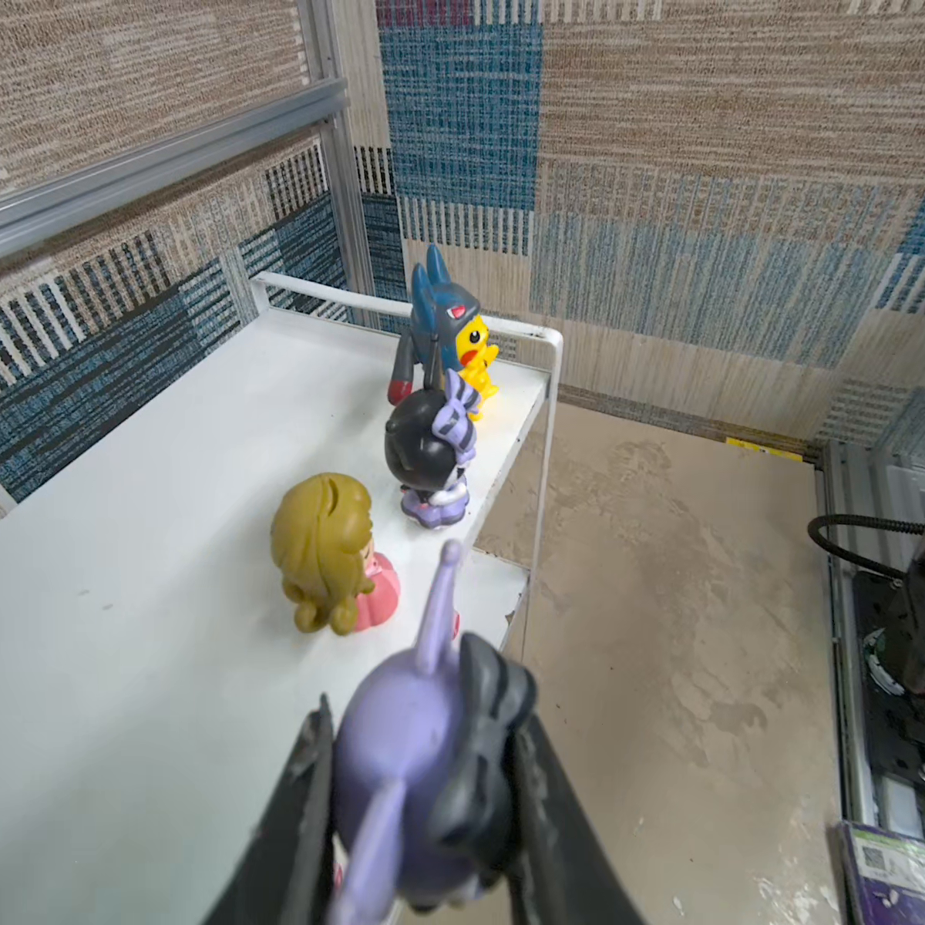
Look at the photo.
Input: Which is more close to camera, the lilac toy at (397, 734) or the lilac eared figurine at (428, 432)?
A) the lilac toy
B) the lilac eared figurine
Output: A
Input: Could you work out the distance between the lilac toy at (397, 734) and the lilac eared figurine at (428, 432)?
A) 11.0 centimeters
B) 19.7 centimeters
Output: A
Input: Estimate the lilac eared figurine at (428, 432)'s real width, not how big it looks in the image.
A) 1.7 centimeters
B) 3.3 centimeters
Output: B
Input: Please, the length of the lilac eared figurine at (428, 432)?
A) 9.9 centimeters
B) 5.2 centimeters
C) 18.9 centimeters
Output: B
